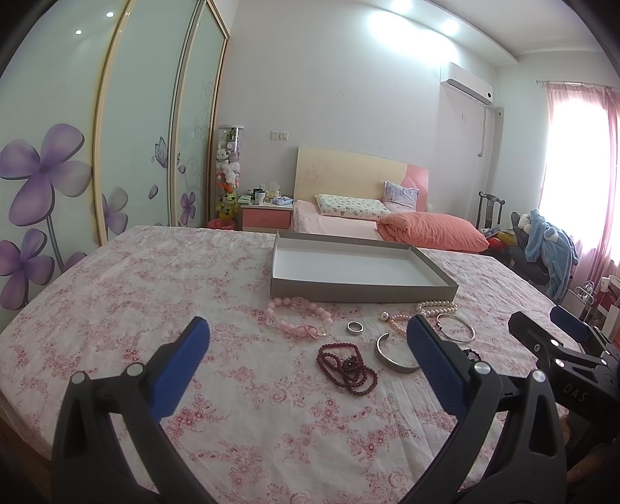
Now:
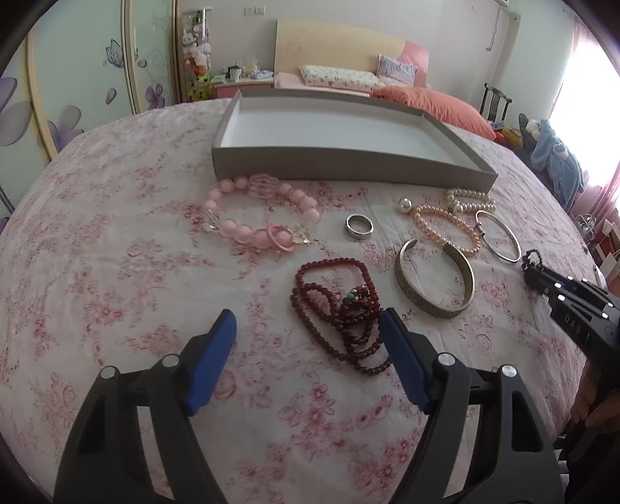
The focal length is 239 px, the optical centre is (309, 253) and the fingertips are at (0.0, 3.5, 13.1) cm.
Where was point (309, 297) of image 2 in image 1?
[326, 359]
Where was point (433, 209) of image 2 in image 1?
[403, 317]
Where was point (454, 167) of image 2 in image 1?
[425, 287]
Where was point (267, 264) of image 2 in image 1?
[303, 344]
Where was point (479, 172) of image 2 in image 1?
[445, 287]
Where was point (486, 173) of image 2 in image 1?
[451, 286]
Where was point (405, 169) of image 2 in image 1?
[385, 294]
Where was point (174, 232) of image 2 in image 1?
[246, 323]
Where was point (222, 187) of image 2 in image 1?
[275, 302]
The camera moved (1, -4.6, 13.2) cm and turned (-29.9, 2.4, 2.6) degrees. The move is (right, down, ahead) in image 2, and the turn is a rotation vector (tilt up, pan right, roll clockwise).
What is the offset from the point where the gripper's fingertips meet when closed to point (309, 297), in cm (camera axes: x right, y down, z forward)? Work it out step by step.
Match in image 1: (326, 359)
Lens distortion: too large to triangulate
Depth by eye ≈ 13.5 cm
Right of the camera = (x - centre x) × depth / focal length = (309 - 309) × 13.5 / 239 = 0.0 cm
Down from the camera = (y - centre y) × depth / focal length = (297 - 253) × 13.5 / 239 = 2.5 cm
From the fingertips = (right, down, depth) - fingertips = (0.0, 2.5, 13.5) - (0.0, 3.5, 13.1) = (0.0, -1.0, 0.4) cm
Is that point where the fingertips would close? maybe
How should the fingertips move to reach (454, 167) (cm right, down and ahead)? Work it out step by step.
Match in image 1: (425, 287)
Lens distortion: too large to triangulate
Depth by eye ≈ 20.6 cm
Right of the camera ≈ 15.3 cm
Down from the camera ≈ -9.0 cm
From the fingertips = (right, down, depth) - fingertips = (15.3, -9.0, 20.6) - (0.0, 3.5, 13.1) = (15.3, -12.5, 7.5) cm
Is that point where the fingertips would close? no
